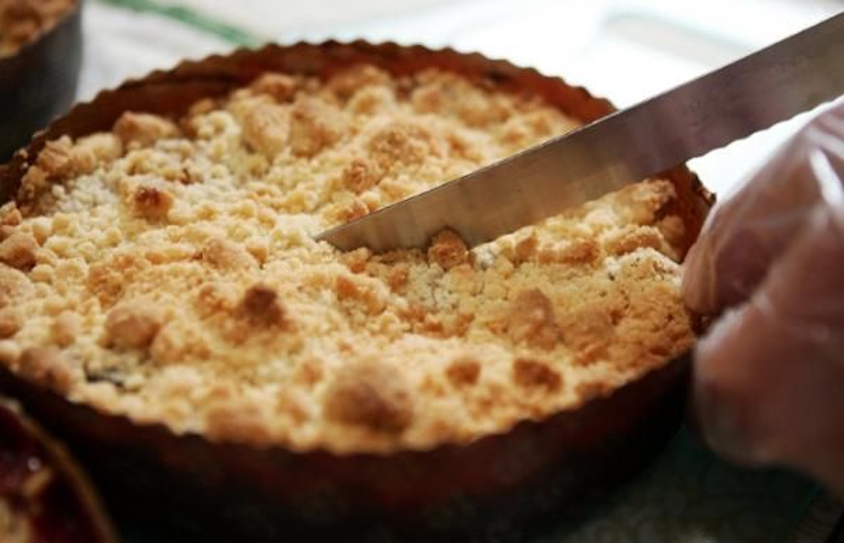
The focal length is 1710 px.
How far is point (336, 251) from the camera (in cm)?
53.5
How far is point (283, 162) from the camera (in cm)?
57.7
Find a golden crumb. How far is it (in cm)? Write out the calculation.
Position in the image: (370, 397)
Endpoints: (328, 390), (412, 405)
Span in pixels = sqrt((412 - 328)**2 + (405 - 390)**2) = 85 px
Real span ~ 2.3 cm
Distance from the camera = focal length * real span / span in pixels = 1710 * 2.3 / 85 = 46.3 cm
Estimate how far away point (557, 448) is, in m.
0.45
